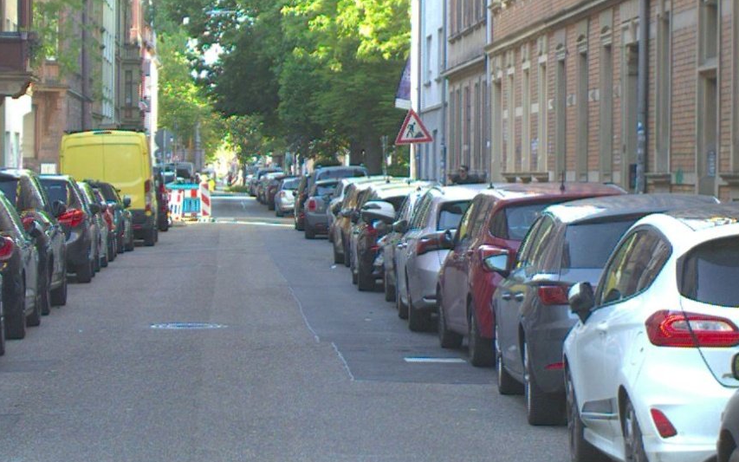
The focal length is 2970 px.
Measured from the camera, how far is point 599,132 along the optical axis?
49.7 m

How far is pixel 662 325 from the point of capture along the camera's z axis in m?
14.2

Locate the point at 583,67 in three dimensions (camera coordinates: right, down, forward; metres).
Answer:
(3.74, -2.85, 52.16)

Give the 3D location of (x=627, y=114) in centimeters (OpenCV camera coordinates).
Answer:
(399, -178, 4598)

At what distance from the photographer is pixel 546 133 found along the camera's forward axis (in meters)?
58.1

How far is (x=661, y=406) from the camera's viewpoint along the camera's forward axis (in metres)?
13.9

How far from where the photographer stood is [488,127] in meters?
73.8

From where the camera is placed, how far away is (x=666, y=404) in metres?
13.9

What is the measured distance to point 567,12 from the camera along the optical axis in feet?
180

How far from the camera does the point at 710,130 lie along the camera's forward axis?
1477 inches

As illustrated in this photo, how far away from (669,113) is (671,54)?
809mm

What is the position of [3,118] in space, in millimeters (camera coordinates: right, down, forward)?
(-9052, -2761, 73127)

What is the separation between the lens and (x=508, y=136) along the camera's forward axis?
67174 mm

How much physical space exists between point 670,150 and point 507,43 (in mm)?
27305
